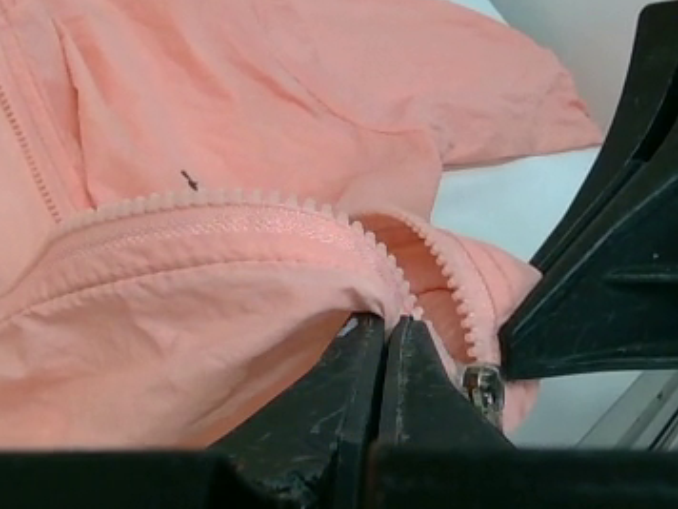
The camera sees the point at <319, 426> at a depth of 90 mm.
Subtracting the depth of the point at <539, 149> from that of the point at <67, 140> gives -292 mm.
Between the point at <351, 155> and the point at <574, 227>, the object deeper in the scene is the point at <351, 155>.
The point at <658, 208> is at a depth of 178 mm.
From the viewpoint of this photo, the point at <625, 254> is 178 mm away.
